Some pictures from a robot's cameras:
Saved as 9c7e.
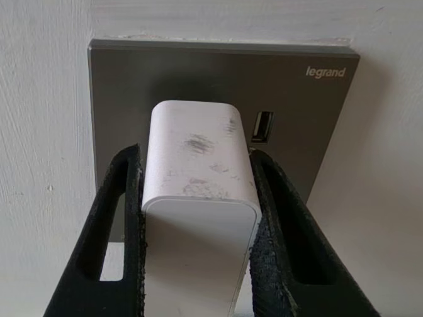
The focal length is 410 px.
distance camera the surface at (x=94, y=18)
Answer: 123 millimetres
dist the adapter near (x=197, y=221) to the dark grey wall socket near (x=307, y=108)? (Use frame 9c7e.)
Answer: 65 millimetres
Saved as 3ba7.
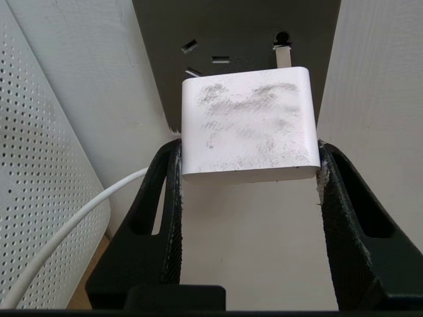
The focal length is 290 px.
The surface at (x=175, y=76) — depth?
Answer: 155 millimetres
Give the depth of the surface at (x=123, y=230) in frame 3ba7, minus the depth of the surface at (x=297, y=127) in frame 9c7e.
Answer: -60 millimetres
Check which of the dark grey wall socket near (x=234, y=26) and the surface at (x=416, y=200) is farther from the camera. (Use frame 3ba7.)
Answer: the surface at (x=416, y=200)
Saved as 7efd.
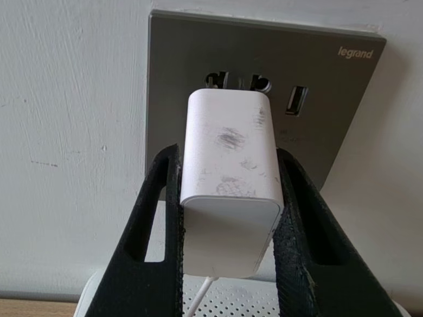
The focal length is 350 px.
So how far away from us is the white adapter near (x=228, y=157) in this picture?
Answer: 104 millimetres
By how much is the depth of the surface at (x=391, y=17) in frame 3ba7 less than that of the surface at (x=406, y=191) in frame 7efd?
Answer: 60 millimetres
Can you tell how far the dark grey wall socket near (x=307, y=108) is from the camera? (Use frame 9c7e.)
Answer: 144 millimetres
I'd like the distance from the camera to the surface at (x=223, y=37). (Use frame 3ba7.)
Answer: 136 millimetres
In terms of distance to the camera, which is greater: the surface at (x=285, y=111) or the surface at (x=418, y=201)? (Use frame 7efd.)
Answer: the surface at (x=418, y=201)
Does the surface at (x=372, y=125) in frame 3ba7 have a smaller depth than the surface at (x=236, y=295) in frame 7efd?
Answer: yes
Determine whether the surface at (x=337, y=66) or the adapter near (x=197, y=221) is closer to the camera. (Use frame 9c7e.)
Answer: the adapter near (x=197, y=221)
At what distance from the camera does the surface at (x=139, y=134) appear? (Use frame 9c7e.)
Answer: 140 millimetres
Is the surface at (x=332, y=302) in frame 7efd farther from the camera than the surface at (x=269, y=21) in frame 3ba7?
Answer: no
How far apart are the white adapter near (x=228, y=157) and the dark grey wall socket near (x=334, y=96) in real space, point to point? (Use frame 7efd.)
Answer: 62 millimetres
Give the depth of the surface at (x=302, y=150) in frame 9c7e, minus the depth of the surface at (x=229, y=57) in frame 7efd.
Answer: 26 millimetres
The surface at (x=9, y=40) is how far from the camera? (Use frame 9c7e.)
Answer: 123 millimetres
